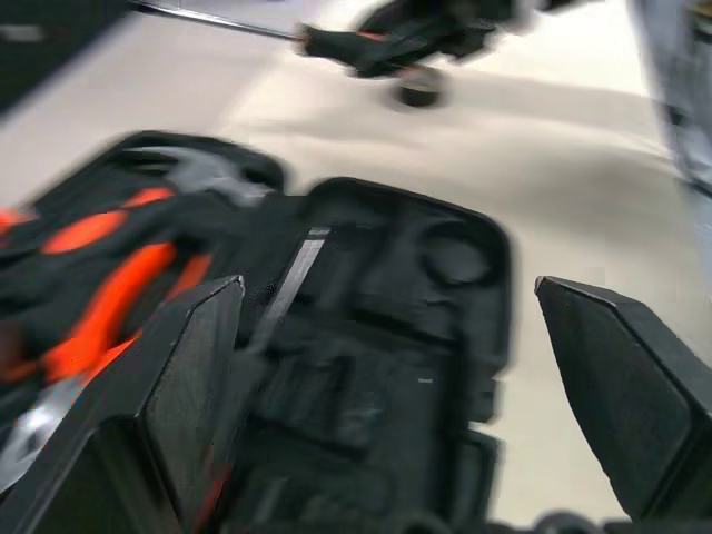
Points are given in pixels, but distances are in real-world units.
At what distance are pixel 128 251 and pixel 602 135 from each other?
0.39 metres

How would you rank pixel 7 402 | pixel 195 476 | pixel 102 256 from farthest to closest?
pixel 102 256
pixel 7 402
pixel 195 476

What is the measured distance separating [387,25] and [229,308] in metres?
0.27

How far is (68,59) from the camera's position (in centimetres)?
39.0

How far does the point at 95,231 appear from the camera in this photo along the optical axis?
241 mm

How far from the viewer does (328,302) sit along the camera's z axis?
23.1cm

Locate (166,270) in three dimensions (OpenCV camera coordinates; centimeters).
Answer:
(-10.4, 0.1, 24.0)

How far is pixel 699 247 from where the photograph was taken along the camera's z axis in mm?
299

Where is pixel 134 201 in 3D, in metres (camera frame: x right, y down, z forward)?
(-0.133, -0.040, 0.261)

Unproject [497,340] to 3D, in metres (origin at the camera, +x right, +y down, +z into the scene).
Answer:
(0.071, 0.036, 0.217)

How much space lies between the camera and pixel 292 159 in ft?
1.10

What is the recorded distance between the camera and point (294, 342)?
8.42 inches

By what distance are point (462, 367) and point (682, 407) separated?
155 mm

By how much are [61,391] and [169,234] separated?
9.9cm

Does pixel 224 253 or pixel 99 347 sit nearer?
pixel 99 347

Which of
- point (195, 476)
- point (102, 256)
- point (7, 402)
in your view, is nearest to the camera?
point (195, 476)

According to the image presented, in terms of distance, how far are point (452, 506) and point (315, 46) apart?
0.920 feet

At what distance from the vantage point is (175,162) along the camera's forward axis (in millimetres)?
294

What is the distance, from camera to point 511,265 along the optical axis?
25.0 cm

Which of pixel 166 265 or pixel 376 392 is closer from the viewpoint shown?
pixel 376 392

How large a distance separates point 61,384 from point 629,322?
0.22m

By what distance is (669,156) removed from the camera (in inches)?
14.48

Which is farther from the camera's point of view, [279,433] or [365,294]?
[365,294]
